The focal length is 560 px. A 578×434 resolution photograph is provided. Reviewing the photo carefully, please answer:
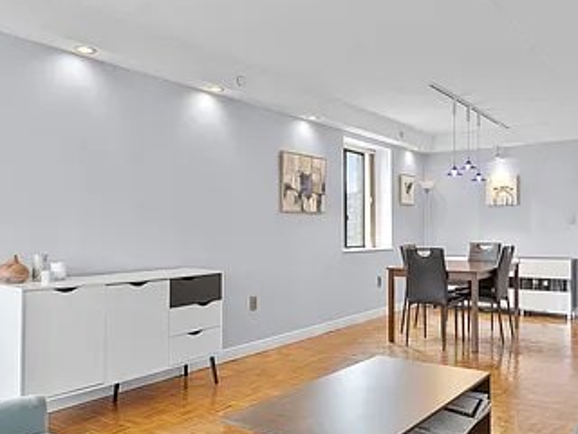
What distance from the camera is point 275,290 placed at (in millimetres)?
5007

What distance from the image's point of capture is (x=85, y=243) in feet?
11.6

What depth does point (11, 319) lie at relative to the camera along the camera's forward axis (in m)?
2.87

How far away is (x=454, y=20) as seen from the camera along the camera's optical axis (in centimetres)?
334

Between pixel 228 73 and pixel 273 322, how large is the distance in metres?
2.18

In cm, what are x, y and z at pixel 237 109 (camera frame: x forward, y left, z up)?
(466, 42, 88)

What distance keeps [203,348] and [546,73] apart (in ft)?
11.2

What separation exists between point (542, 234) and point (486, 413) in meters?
4.92

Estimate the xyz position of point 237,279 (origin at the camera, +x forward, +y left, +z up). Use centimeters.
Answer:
(462, 42, -52)

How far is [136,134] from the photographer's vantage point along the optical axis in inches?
152

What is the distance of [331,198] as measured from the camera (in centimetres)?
582

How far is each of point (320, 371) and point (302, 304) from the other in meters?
1.28

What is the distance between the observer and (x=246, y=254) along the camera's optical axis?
15.4 feet

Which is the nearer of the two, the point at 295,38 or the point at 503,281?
the point at 295,38

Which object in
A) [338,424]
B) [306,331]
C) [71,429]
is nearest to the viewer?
[338,424]

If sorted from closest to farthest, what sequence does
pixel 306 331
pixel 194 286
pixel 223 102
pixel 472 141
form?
pixel 194 286, pixel 223 102, pixel 306 331, pixel 472 141

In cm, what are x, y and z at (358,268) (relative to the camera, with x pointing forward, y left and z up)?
(626, -79, -59)

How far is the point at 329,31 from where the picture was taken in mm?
3589

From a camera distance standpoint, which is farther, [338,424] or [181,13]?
[181,13]

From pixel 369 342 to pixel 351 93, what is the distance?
233 centimetres

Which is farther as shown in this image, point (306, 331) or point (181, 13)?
point (306, 331)

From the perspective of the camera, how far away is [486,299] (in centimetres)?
515

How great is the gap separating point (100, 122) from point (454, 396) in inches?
106
